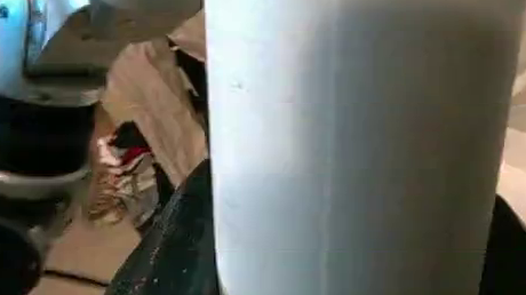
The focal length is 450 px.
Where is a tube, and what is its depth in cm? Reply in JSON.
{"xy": [366, 152], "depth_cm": 5.3}
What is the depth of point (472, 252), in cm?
6.3
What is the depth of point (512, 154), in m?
0.366
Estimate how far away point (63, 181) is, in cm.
27.4
